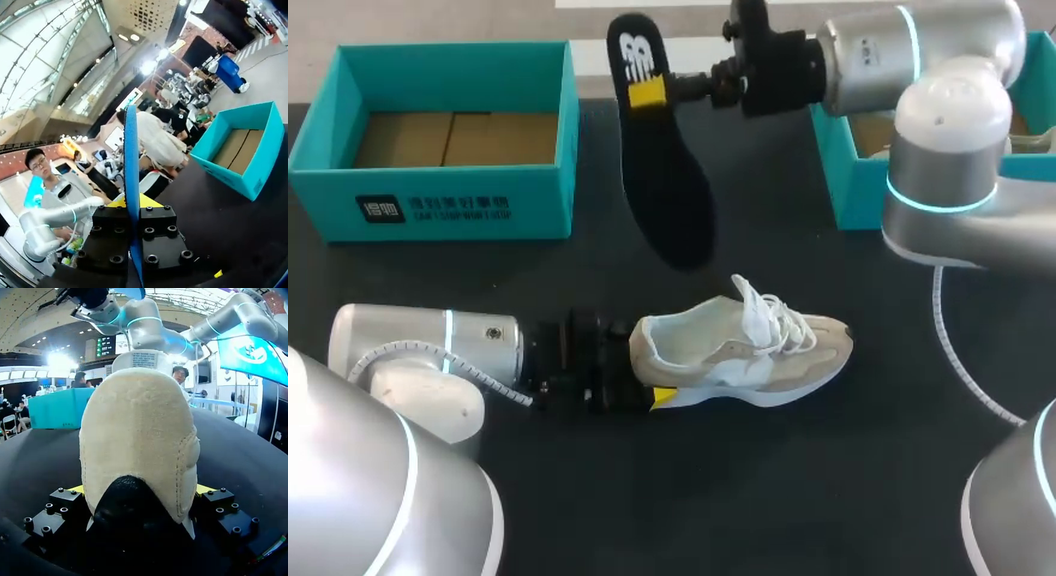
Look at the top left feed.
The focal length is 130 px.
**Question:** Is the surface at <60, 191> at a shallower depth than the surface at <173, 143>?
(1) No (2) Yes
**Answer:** 2

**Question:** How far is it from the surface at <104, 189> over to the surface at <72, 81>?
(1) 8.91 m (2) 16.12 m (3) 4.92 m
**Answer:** 3

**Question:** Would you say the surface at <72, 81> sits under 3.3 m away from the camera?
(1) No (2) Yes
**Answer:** 1

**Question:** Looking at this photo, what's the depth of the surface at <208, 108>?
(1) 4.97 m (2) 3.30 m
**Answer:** 2

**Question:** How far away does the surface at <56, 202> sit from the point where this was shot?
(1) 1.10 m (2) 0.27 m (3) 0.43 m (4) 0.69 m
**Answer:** 4

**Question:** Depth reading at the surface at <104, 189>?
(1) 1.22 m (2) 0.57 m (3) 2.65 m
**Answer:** 3

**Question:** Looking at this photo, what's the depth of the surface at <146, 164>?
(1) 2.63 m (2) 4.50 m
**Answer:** 1

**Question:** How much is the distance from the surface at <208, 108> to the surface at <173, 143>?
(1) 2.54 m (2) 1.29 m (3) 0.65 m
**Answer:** 1

